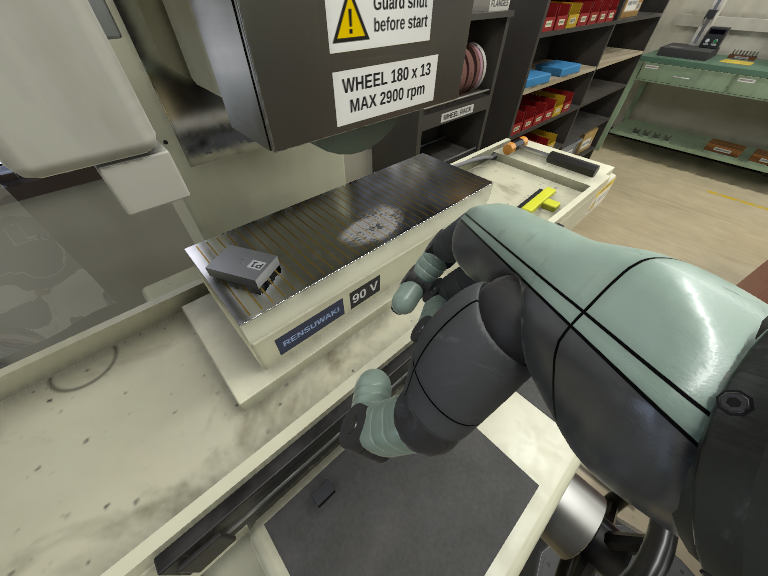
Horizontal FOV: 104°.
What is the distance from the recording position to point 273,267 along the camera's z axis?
1.050 feet

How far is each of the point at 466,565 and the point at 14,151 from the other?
0.452m

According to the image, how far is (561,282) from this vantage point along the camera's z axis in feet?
0.244

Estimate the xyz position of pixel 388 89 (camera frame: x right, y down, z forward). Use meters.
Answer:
(0.004, -0.187, 0.281)

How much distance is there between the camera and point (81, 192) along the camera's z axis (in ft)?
2.523

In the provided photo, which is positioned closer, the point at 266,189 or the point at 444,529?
the point at 444,529

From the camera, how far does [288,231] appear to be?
373 mm

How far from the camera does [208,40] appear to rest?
230 millimetres

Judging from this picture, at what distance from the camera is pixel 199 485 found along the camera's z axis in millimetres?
277

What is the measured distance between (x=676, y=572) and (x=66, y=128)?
134.2 cm

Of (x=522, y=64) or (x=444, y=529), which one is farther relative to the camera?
(x=522, y=64)

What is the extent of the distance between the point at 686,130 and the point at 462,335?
4647mm

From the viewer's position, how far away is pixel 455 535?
30.1 centimetres

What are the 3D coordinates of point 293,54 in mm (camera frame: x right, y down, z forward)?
(-64, -166, 212)

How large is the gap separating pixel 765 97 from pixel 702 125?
0.799m

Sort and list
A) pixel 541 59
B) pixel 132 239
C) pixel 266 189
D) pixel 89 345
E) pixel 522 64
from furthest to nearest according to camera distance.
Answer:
pixel 541 59 > pixel 522 64 > pixel 132 239 > pixel 266 189 > pixel 89 345

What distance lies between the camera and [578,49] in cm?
166.5

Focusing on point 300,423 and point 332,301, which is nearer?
point 300,423

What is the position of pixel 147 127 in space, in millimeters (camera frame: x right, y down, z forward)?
(-149, -101, 188)

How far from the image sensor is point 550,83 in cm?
139.7

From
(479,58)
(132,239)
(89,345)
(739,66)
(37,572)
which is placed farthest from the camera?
(739,66)

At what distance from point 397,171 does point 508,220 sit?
1.363ft

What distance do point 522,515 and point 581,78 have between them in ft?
7.359
